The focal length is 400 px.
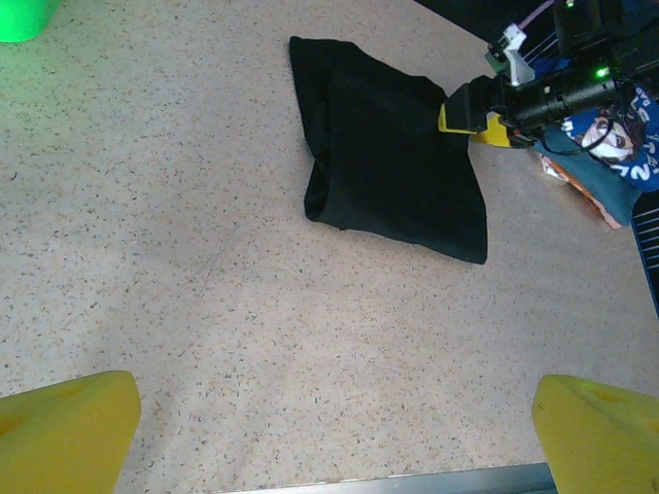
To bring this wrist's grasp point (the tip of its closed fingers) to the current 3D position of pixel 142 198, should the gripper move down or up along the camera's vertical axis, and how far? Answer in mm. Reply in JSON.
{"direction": "up", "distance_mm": 77}

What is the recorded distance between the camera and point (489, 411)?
18.34 inches

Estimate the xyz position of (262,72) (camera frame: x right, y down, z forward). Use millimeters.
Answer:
(-78, -202, 464)

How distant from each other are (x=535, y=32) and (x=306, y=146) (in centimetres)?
56.2

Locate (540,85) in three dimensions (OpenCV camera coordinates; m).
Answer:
(0.242, -0.184, 0.456)

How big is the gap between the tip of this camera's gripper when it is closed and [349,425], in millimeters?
316

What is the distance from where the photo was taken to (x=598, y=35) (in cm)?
40.0

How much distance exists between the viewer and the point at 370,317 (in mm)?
428

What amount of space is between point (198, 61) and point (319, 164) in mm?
170

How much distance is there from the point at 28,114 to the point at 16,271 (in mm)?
135

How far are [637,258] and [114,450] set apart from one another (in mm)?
930

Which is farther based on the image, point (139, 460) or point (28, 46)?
point (28, 46)

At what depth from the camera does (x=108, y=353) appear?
0.304 metres

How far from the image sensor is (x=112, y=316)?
314mm

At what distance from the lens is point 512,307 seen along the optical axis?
21.36 inches

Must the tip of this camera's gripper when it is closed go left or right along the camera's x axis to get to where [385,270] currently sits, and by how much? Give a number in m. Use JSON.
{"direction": "right", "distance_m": 0.063}

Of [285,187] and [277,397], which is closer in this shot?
[277,397]

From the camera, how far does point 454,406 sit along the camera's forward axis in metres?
0.444

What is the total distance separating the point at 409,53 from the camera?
61.5 centimetres

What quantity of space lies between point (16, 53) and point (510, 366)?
24.15 inches

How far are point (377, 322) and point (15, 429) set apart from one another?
0.381 meters

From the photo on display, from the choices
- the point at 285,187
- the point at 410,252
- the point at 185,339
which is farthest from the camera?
the point at 410,252

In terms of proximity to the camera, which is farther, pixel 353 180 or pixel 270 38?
pixel 270 38

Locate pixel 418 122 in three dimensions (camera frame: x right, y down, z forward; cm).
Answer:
(11.9, -16.4, 53.2)

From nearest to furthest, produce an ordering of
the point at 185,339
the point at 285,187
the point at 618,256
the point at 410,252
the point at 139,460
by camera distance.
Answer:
the point at 139,460 < the point at 185,339 < the point at 285,187 < the point at 410,252 < the point at 618,256

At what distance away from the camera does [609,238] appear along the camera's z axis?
73.2cm

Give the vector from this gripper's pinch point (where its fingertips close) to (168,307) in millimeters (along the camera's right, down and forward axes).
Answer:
(-136, 17, 242)
